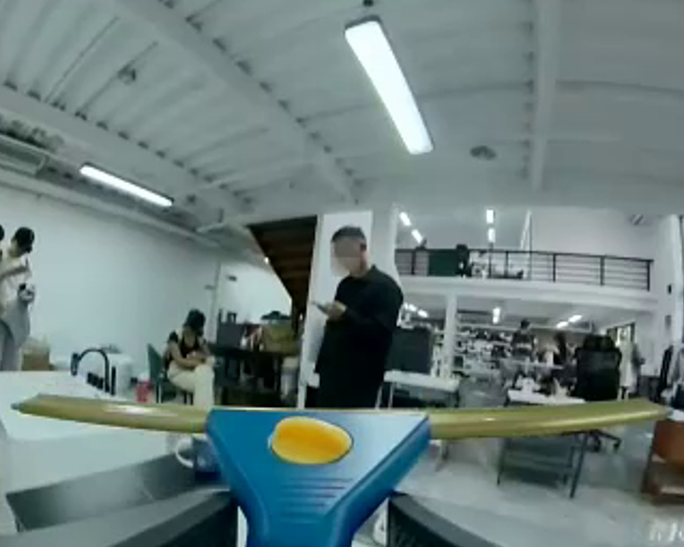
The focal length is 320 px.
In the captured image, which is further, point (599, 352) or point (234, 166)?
point (234, 166)

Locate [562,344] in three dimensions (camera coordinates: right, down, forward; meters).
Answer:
(3.166, 0.880, 4.115)

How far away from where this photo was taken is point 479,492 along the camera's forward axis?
205.2cm

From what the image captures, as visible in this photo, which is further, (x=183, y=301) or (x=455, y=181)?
(x=183, y=301)

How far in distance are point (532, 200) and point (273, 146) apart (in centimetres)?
260.6

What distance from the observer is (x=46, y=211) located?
3.468 meters

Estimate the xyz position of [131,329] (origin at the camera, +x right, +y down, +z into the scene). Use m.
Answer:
(-3.386, 0.788, 4.572)

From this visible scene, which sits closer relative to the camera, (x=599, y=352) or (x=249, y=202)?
(x=599, y=352)

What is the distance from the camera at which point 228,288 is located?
18.031ft

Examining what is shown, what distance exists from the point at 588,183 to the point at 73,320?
21.195 ft

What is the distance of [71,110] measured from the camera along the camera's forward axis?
2412mm

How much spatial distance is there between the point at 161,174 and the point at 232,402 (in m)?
2.914

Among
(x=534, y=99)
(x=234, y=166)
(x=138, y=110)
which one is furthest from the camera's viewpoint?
(x=234, y=166)

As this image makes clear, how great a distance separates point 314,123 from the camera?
110.86 inches

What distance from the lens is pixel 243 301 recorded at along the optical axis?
562.9 centimetres

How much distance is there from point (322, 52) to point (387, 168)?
5.271 feet

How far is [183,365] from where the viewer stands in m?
2.937

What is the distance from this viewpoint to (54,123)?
2.333 m

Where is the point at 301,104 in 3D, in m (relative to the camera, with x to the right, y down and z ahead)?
(-0.310, -1.387, 2.578)

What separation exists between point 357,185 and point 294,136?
1208mm

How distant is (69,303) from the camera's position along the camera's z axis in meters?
3.741

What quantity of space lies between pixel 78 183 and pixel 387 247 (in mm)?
4268

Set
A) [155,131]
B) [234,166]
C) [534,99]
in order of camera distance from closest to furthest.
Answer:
[534,99] → [155,131] → [234,166]
